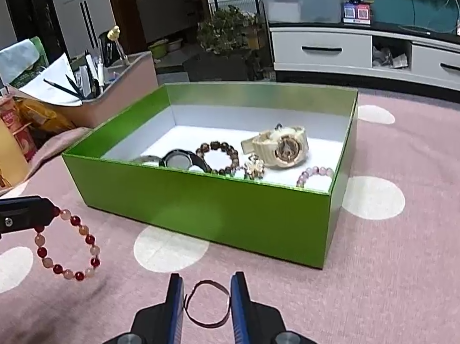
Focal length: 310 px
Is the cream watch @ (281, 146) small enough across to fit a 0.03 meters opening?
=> no
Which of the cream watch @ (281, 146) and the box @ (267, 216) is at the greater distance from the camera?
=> The cream watch is further.
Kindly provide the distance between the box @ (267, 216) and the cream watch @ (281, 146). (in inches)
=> It comes to 5.3 inches.
